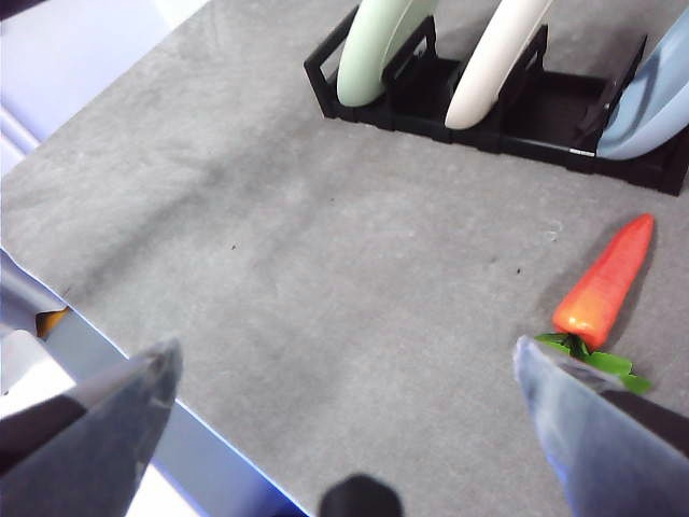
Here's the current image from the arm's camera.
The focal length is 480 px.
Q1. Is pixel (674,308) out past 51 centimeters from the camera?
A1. No.

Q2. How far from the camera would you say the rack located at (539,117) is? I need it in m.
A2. 0.51 meters.

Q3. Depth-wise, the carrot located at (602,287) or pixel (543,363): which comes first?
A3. Pixel (543,363).

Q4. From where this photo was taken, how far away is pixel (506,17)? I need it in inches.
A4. 14 inches.

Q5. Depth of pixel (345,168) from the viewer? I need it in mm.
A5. 560 millimeters.

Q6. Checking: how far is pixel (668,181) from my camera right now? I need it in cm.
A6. 42 centimeters.

